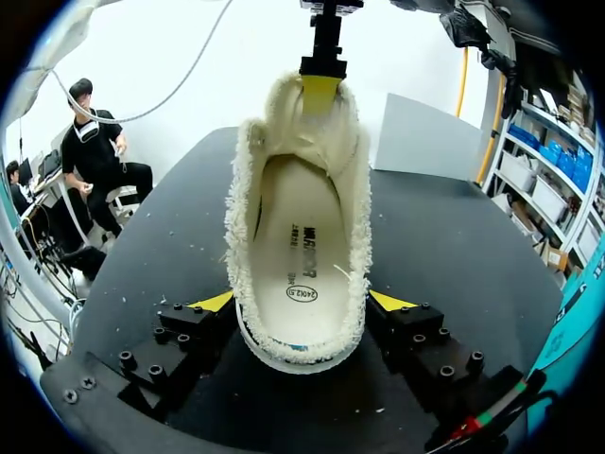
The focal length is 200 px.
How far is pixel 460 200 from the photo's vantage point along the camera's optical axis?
0.900ft

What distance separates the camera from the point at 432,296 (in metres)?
0.134

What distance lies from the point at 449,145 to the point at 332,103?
33.9 cm

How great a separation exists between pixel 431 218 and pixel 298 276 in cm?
20.8

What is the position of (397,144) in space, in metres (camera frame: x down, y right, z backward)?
(-0.139, 0.161, -0.298)

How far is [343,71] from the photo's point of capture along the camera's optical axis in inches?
3.46

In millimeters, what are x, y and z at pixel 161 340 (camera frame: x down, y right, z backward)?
(47, -58, -55)

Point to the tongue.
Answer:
(317, 142)

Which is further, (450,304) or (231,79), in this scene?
(231,79)

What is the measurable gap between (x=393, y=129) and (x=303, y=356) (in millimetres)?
334

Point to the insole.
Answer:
(300, 246)

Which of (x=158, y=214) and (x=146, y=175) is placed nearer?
(x=158, y=214)

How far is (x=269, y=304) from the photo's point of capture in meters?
0.098

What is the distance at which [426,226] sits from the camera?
0.685ft

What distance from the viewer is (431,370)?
0.135 ft

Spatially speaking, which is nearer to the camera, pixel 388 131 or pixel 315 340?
pixel 315 340

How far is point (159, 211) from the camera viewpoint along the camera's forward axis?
0.202m

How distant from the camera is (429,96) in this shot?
1.129 meters

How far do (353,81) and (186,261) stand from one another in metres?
1.496
